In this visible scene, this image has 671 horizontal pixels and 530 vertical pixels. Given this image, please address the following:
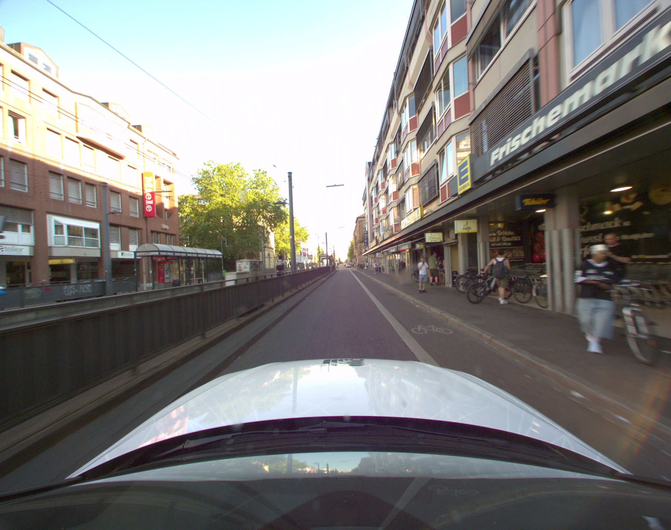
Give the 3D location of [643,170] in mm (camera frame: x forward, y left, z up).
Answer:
(5193, -6267, 1897)

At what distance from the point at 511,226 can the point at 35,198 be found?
3085 cm

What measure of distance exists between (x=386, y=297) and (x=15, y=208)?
25.8 metres

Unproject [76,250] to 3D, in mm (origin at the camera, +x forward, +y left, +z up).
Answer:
(20491, 21537, 1055)

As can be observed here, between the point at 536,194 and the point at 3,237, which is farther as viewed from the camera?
the point at 3,237

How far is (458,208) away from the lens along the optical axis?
9.21m

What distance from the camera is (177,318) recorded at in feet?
12.2

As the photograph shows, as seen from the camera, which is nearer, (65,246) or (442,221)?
(442,221)

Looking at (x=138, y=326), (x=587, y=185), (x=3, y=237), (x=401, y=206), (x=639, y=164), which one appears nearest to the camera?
(x=138, y=326)

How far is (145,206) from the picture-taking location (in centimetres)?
2804

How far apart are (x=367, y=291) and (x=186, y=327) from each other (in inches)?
404

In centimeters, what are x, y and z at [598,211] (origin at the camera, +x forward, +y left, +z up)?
(807, -830, 167)

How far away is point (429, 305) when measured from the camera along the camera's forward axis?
829 centimetres

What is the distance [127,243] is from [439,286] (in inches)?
1204

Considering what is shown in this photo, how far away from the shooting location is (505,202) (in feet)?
25.4

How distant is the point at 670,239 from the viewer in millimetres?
6330

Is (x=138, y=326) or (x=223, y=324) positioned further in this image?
(x=223, y=324)

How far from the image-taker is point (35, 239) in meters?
18.3

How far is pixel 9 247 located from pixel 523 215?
2998cm

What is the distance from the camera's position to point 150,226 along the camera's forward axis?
2926 cm

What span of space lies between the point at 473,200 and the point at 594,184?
109 inches

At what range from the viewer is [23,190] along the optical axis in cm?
1788

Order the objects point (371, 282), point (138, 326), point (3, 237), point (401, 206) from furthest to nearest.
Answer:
point (401, 206), point (371, 282), point (3, 237), point (138, 326)
